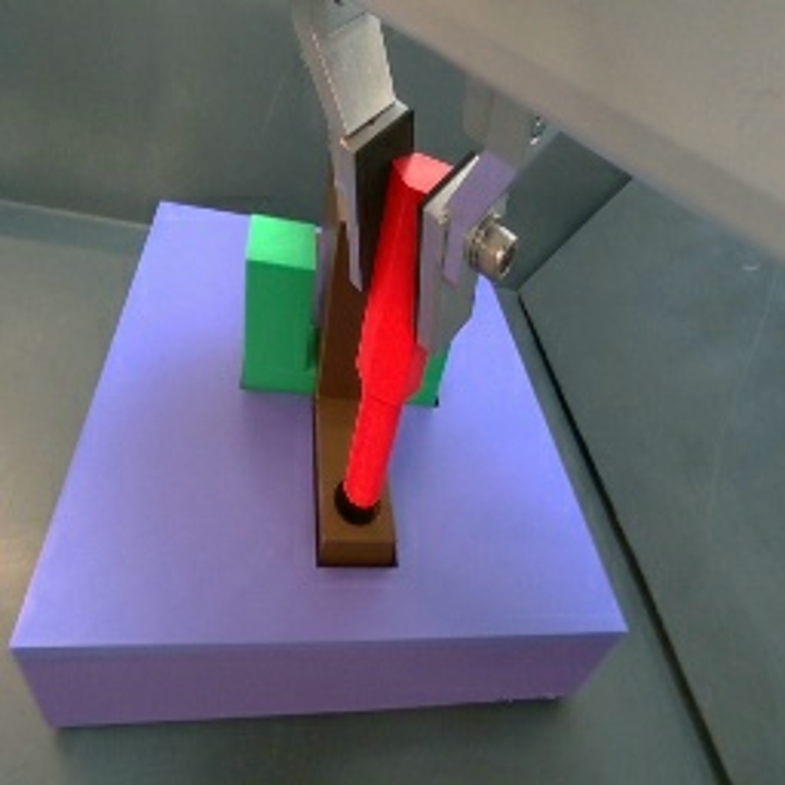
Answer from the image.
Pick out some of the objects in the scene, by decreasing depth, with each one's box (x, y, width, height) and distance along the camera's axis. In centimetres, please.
green block: [408, 353, 40, 55], 25.4 cm
green block: [242, 215, 74, 177], 20.9 cm
brown block with hole: [316, 224, 49, 175], 20.3 cm
brown block with hole: [316, 399, 80, 168], 18.7 cm
purple box: [12, 205, 614, 522], 17.5 cm

